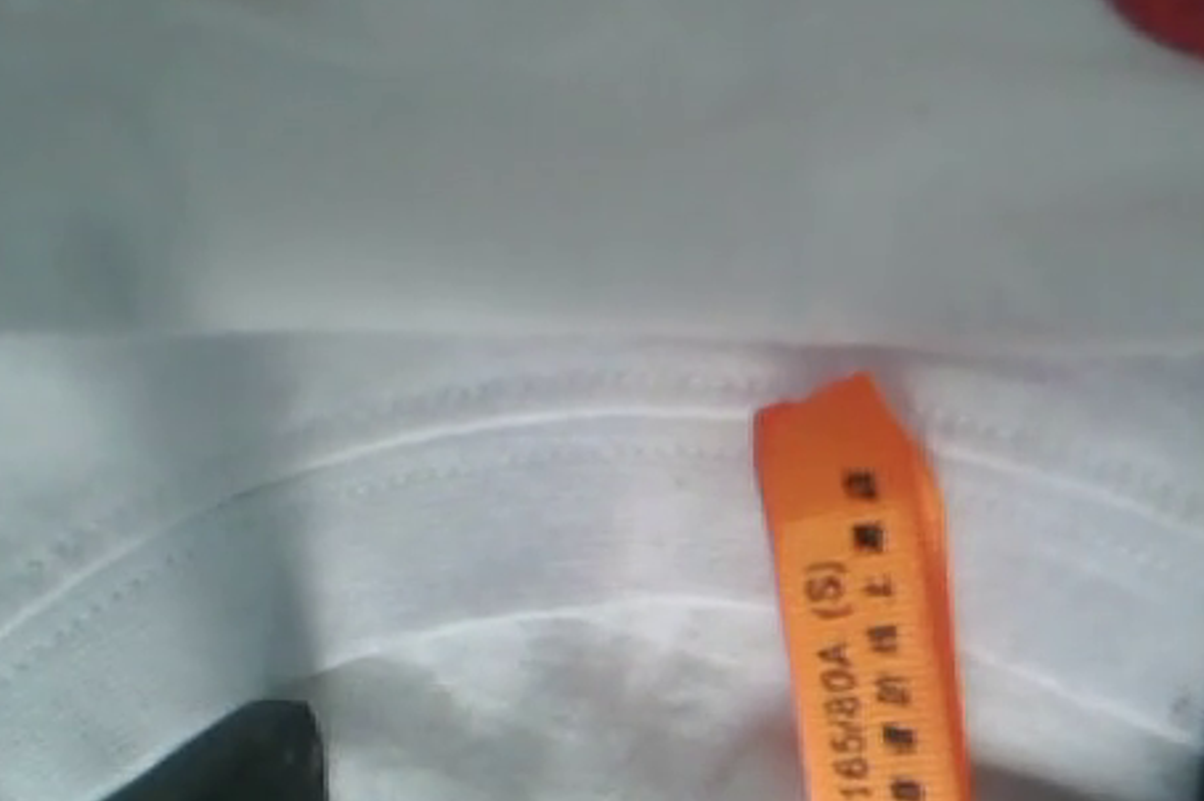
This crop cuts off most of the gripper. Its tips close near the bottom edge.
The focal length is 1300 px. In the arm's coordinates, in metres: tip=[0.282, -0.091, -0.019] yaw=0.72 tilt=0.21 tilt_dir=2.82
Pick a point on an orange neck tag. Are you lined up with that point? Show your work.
Orange neck tag: at (871, 648)
Going straight down, the gripper lands at: (761, 783)
Gap right in the image ≈ 0.010 m
Gap up in the image ≈ 0.017 m
Image right, in the arm's axes = (cos(yaw), sin(yaw)) = (cos(0.72), sin(0.72)) = (0.752, 0.659)
Image up, in the arm's axes = (-sin(yaw), cos(yaw)) = (-0.659, 0.752)
Move = gap right · image right + gap up · image up = 0.010 · (0.752, 0.659) + 0.017 · (-0.659, 0.752) = (-0.004, 0.019) m
New position = tip + move = (0.282, -0.091) + (-0.004, 0.019) = (0.278, -0.072) m
Length of the move = √((-0.004)² + 0.019²) = 0.019 m
Lined up (within 0.02 m)? 0.019 < 0.02, so yes
